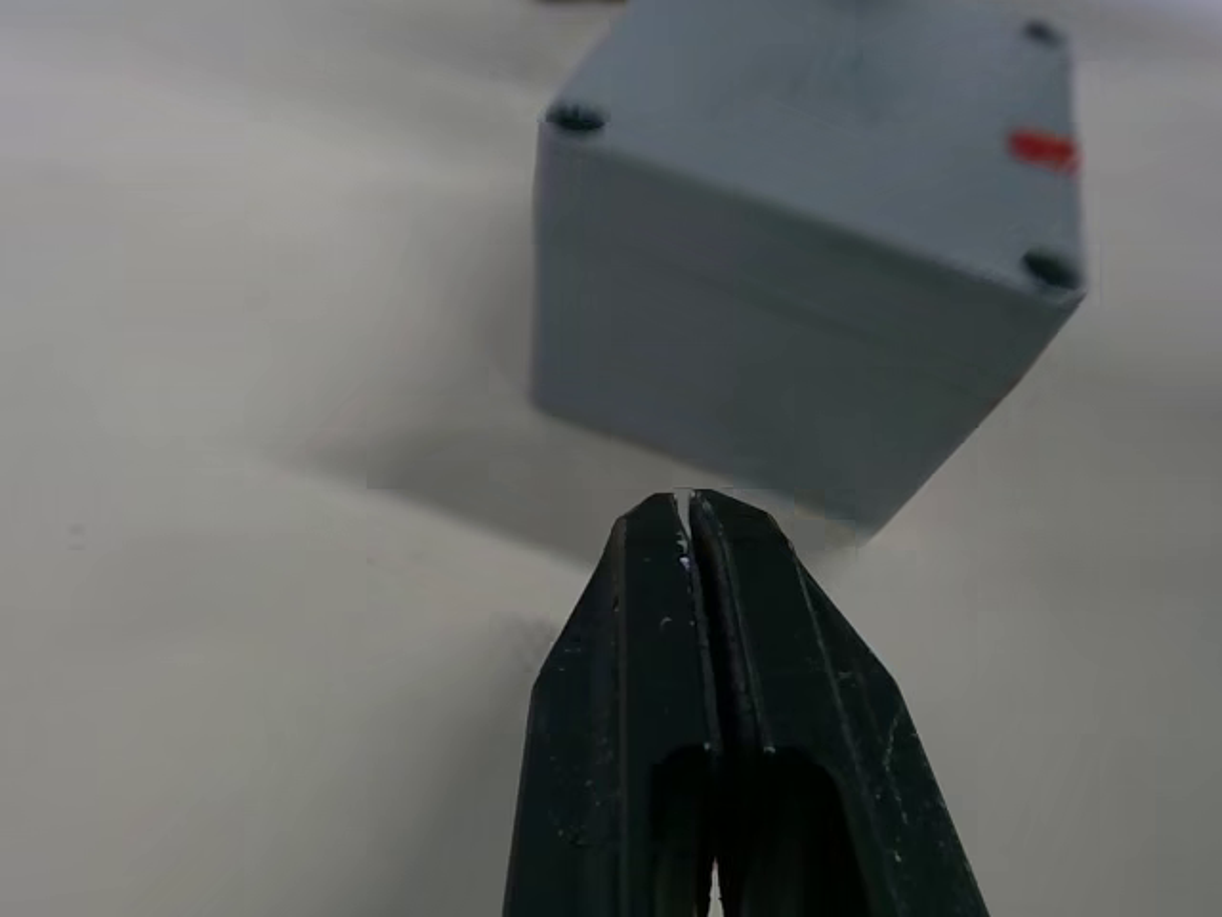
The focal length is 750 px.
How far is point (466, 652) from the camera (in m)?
0.110
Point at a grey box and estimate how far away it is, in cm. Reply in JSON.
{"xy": [808, 224], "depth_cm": 9.2}
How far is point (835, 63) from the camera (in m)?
0.114
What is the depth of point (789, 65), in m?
0.111
